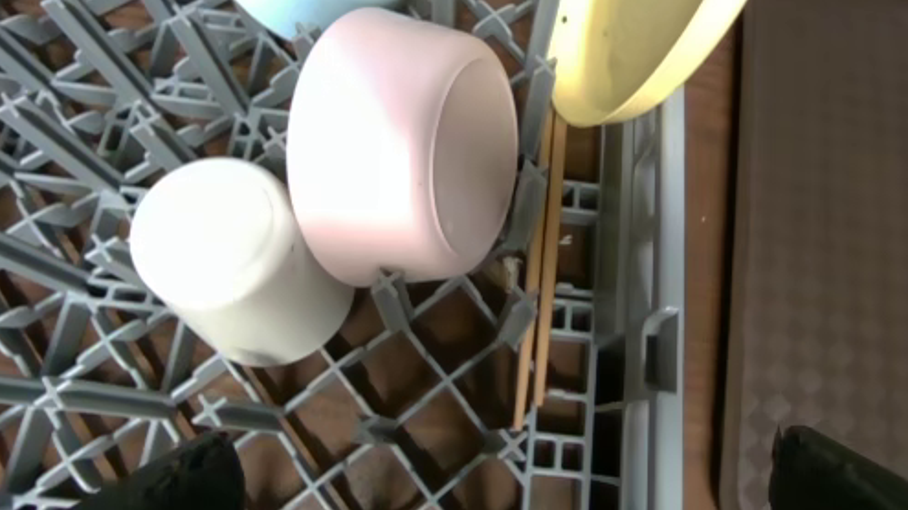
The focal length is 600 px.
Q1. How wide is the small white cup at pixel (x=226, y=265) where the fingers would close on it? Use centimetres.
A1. I'd estimate 5.3 cm.

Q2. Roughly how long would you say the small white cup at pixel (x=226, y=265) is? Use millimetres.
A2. About 97 mm.

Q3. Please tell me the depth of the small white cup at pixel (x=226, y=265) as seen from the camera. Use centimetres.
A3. Looks like 20.5 cm.

